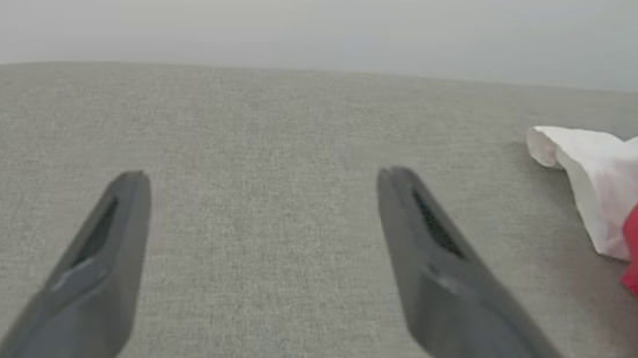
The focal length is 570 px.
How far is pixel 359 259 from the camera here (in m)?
0.305

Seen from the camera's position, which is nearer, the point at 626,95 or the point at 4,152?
the point at 4,152

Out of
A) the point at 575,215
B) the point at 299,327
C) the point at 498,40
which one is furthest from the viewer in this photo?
the point at 498,40

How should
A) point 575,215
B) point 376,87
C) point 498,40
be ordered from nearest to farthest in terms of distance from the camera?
point 575,215 < point 376,87 < point 498,40

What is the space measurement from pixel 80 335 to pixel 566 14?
0.656 m

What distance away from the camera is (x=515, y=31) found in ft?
2.074

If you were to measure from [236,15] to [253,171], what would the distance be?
0.281 meters

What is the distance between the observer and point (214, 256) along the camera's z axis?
0.299 metres

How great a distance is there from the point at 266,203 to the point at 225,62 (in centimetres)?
32.2

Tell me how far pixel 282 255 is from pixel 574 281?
0.149 m

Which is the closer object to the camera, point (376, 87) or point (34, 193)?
point (34, 193)

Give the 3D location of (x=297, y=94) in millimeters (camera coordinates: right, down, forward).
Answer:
(-17, -65, 433)

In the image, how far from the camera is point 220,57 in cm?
60.6

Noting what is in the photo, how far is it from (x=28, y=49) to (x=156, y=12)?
0.481ft

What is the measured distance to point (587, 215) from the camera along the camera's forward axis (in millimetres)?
339

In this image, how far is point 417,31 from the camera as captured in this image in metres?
0.616

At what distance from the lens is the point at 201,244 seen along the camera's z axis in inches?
11.92

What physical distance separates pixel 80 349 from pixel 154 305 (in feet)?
0.676

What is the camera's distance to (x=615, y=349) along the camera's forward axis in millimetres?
283

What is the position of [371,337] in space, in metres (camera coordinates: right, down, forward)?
(0.023, 0.071, 0.273)

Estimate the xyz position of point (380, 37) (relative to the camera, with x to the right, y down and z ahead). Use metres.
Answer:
(0.066, -0.154, 0.614)

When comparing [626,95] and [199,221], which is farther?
[626,95]

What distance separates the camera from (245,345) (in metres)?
0.262
